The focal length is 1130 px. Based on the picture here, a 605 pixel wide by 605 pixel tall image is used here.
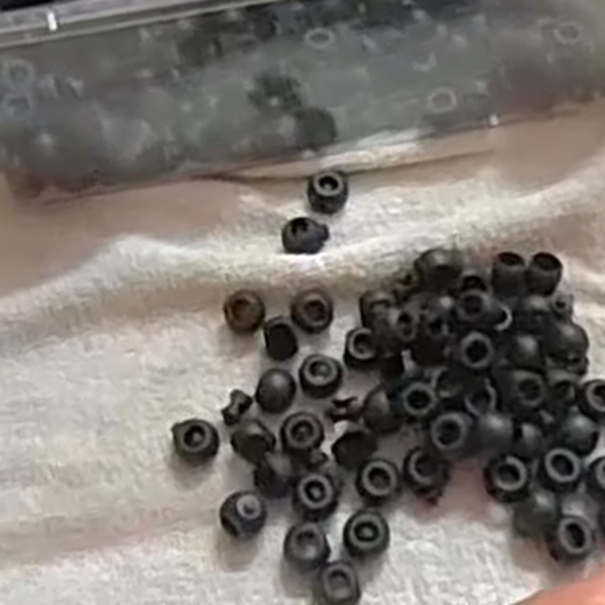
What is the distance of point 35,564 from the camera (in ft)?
1.286

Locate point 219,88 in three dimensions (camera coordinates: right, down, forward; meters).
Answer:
(-0.032, -0.084, 0.438)

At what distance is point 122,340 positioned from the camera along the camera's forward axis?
42.0 cm

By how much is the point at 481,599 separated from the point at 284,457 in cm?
7.9

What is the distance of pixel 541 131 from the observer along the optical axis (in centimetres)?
43.8

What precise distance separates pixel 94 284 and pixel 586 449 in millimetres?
185

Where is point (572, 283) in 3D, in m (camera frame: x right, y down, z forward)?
(0.100, -0.007, 0.420)

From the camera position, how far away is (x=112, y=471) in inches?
15.87

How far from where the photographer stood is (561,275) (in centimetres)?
41.7

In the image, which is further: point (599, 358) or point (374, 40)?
point (374, 40)

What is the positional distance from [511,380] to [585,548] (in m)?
0.059

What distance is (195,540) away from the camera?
39.2cm

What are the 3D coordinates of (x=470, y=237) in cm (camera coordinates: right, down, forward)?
(6.2, -2.4, 41.8)

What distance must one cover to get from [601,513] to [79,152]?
0.724 ft

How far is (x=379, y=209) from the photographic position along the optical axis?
1.428ft

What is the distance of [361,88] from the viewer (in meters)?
0.451

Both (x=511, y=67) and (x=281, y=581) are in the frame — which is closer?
(x=281, y=581)

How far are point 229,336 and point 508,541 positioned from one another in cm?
12.2

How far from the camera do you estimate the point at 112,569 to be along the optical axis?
0.390m

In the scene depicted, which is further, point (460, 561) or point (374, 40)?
point (374, 40)

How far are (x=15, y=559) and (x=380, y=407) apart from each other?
13.4 cm
